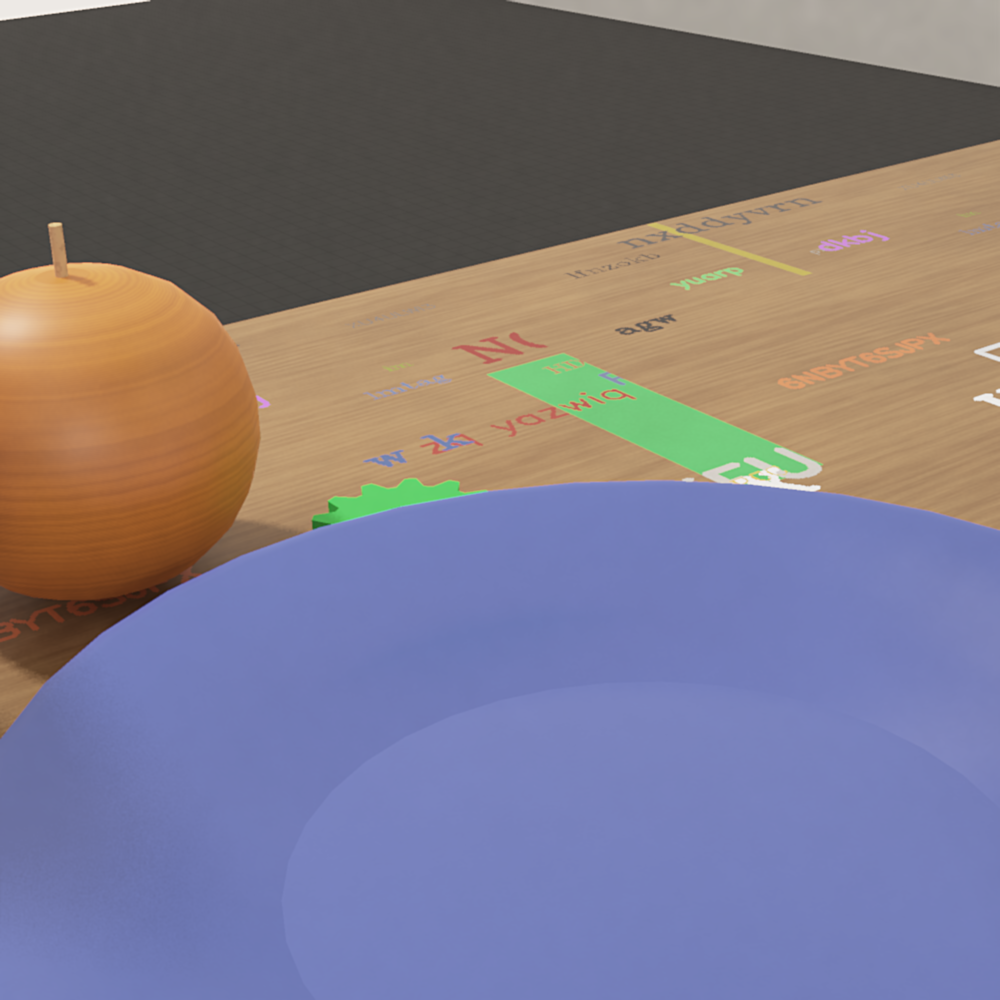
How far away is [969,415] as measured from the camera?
1.463 feet

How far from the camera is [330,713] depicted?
0.311m

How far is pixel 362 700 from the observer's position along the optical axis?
315mm

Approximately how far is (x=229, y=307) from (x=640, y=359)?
2.072 metres

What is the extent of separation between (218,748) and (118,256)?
254.0cm

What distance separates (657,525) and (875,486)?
82 millimetres

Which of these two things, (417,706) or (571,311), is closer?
(417,706)

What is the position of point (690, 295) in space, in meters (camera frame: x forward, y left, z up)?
(0.537, -0.056, 0.060)

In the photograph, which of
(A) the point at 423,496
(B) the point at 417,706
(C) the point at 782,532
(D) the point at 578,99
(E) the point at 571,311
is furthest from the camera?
(D) the point at 578,99

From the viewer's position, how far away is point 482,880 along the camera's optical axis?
0.274 m

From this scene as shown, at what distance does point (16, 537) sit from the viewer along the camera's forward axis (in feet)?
1.111

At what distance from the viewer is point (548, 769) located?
30.1 centimetres

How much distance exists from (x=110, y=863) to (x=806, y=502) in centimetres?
15.1

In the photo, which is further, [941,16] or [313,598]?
[941,16]

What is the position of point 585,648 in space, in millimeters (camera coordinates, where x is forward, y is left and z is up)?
(331, -15, -27)

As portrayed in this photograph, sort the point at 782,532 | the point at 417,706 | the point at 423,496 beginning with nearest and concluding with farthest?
the point at 417,706 → the point at 782,532 → the point at 423,496

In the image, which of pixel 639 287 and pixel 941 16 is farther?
pixel 941 16

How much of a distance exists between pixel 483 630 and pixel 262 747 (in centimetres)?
5.1

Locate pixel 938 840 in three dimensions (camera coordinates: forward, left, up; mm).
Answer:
(279, -67, -52)

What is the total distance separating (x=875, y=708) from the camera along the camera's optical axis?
0.313 m

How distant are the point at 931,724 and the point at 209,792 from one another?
120mm

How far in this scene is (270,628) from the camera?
1.048 ft

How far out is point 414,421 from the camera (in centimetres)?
45.3
